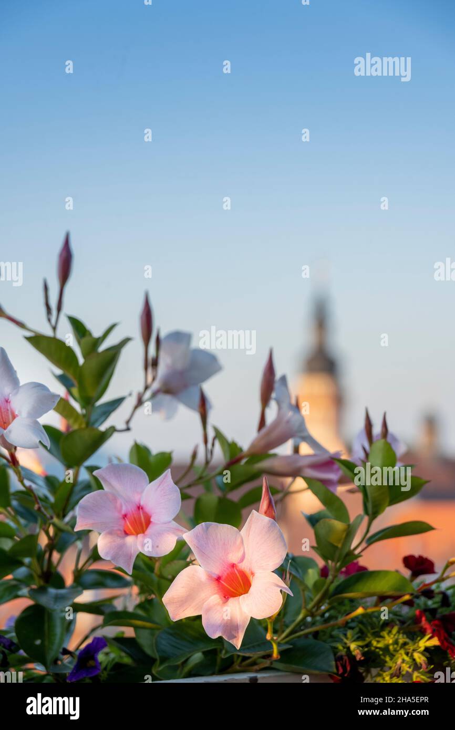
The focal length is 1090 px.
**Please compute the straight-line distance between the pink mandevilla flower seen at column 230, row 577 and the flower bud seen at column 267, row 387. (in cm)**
about 20.1 centimeters

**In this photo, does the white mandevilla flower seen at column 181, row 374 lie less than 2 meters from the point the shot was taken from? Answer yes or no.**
yes

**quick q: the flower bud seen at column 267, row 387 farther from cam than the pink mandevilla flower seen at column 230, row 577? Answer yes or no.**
yes

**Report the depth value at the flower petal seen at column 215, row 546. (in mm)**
about 626 millimeters

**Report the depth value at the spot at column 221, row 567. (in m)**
about 0.631 meters

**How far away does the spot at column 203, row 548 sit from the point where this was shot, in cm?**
about 62.4 centimeters

